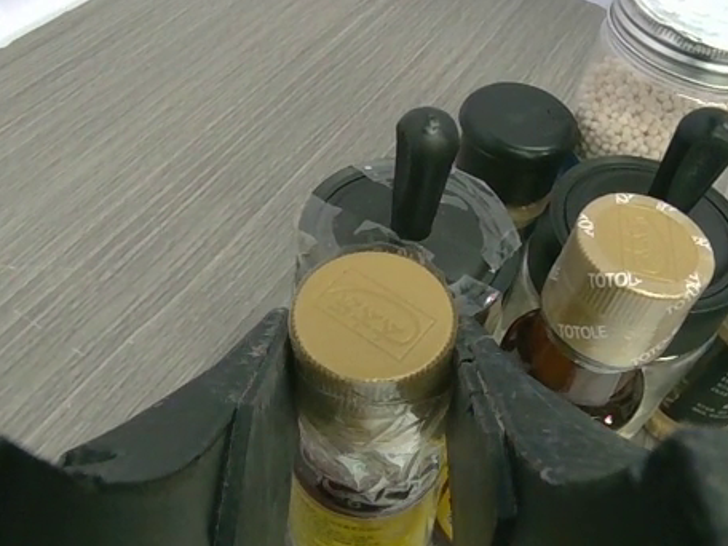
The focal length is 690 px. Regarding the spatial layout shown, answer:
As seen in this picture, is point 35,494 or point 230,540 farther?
point 230,540

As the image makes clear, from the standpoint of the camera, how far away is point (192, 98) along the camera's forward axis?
0.385 meters

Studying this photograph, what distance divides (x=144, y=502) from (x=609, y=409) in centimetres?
13.1

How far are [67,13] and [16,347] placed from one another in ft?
0.803

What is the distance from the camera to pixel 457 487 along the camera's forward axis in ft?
0.394

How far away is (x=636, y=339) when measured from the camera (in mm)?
138

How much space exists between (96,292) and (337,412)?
210 mm

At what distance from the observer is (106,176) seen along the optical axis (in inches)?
13.49

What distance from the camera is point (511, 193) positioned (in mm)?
234

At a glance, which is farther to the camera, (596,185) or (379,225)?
(596,185)

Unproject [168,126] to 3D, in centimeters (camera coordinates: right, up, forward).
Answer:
(-10.4, 7.8, 36.9)

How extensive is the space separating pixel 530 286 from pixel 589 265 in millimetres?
68

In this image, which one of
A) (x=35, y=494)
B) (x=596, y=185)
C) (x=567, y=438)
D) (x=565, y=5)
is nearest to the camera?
(x=35, y=494)

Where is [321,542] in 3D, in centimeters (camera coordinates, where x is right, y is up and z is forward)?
(-1.0, -6.5, 16.9)

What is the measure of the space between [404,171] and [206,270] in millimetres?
168

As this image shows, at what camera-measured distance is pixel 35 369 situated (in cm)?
27.5

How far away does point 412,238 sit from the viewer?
7.23 inches

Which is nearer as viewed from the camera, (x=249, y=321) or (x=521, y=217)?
(x=521, y=217)

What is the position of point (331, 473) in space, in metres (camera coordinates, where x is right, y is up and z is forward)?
(-0.006, -0.040, 0.139)

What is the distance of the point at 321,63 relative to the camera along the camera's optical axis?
1.364 feet

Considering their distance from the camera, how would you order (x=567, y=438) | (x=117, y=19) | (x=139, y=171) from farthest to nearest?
1. (x=117, y=19)
2. (x=139, y=171)
3. (x=567, y=438)

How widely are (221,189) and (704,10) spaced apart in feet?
0.745

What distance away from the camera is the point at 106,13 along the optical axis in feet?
1.408
